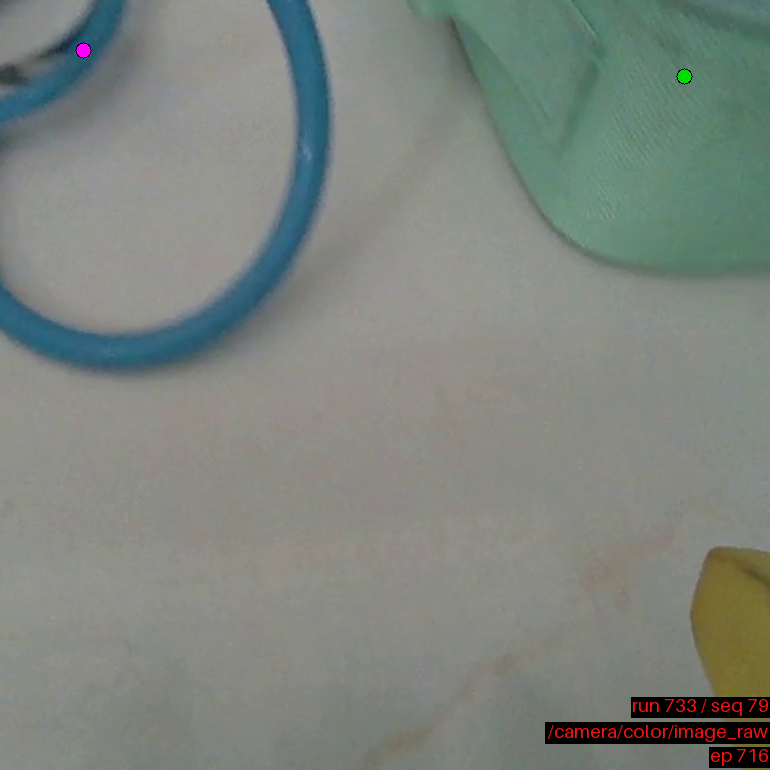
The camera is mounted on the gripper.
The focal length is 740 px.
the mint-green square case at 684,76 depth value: 5.7 inches.
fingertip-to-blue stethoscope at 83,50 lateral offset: 2.9 inches left.
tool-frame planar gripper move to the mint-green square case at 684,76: 2.7 inches right, 2.0 inches up.
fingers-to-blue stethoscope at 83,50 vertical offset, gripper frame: 1.8 inches up.
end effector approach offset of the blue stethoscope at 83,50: 6.3 inches.
